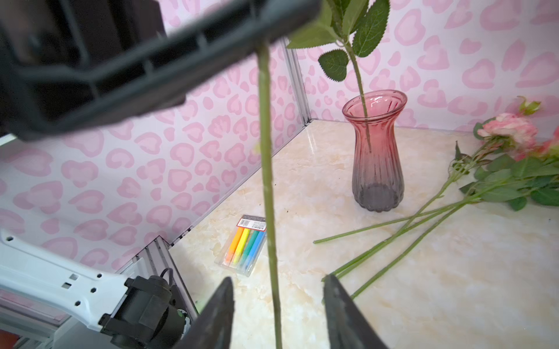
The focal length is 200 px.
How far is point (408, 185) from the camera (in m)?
0.450
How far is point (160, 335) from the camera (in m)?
0.322
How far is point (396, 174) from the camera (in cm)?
38.0
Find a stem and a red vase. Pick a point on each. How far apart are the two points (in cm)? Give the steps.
Stem: at (379, 274), depth ≈ 33.5 cm
Red vase: at (377, 184), depth ≈ 38.7 cm
Difference across the image ≈ 14.3 cm
Depth difference = 38.7 − 33.5 = 5.2 cm
Distance = √(difference across the image² + depth difference²) = √(14.3² + 5.2²) = 15.2 cm
